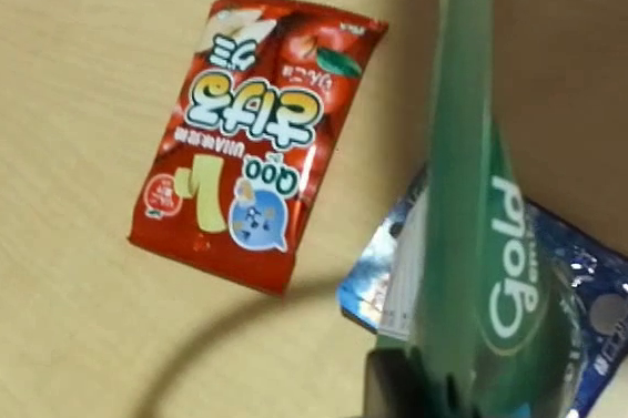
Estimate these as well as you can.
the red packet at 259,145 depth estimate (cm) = 41
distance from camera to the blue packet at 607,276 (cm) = 34
